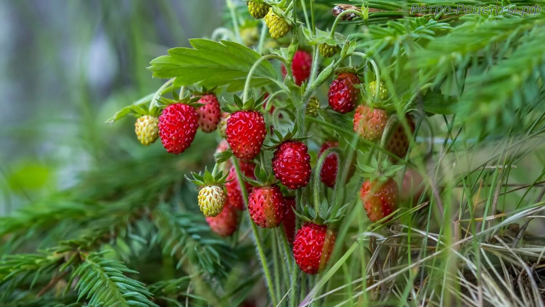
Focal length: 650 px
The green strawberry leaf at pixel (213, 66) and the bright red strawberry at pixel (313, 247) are 6.1 cm apart.
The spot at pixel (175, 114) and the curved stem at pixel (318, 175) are 4.6 cm apart.
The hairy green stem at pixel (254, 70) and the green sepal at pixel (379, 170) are 4.6 cm apart.
